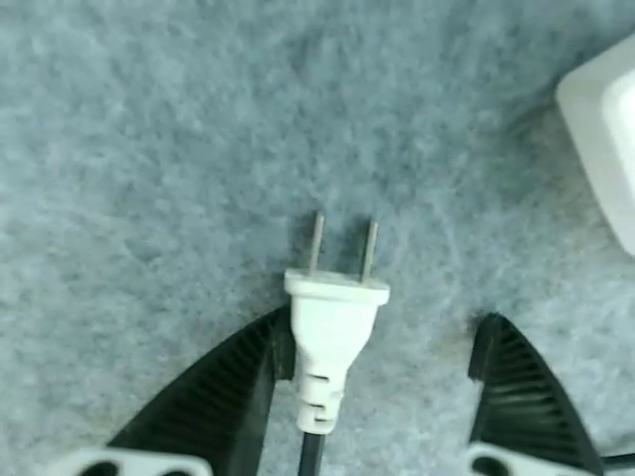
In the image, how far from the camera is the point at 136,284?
10.5 cm

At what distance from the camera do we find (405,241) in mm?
102

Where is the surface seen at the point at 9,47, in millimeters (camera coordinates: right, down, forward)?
(-61, -37, 85)

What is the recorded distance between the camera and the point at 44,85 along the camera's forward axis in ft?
0.29

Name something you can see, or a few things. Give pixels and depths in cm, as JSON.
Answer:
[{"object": "plug", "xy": [333, 333], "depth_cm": 9.9}, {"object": "outlet block", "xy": [599, 138], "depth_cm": 8.6}, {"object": "carpet", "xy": [150, 148], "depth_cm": 9.2}]

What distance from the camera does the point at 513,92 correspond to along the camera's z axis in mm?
89

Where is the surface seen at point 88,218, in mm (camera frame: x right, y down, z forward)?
(-52, -4, 98)

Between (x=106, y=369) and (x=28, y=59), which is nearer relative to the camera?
(x=28, y=59)

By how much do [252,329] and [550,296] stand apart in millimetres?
71

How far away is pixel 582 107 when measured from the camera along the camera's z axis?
0.283 ft

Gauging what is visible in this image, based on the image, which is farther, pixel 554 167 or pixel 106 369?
pixel 106 369

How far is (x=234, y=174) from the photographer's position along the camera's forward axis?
95 millimetres

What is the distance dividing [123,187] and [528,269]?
9.2cm

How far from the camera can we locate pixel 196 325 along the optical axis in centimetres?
11.0

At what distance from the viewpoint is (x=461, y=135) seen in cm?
9.2

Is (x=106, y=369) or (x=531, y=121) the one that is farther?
(x=106, y=369)

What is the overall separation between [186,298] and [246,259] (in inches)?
0.73

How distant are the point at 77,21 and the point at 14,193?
0.128 ft
